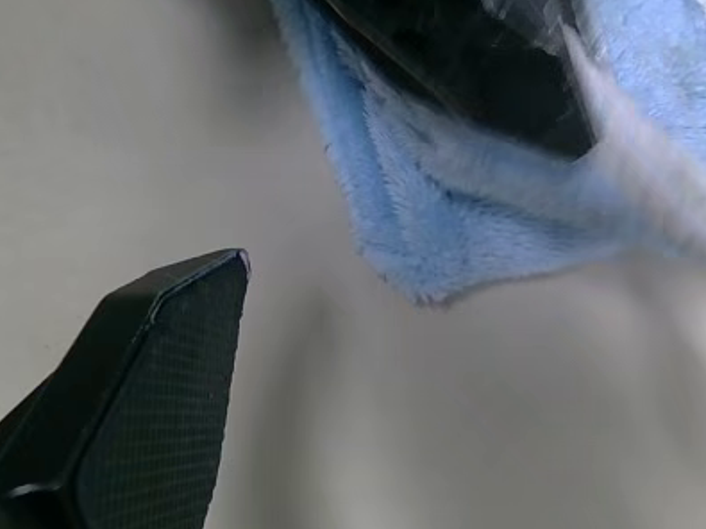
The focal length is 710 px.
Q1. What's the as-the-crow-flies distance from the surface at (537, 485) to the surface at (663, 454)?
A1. 2.8 centimeters

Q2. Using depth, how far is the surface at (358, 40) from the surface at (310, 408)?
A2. 6.7 centimeters

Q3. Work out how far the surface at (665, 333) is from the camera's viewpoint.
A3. 15.3 centimeters

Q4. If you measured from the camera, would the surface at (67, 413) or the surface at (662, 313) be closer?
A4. the surface at (67, 413)

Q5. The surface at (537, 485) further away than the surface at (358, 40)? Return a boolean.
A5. true

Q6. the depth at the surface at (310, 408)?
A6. 13.4 centimeters

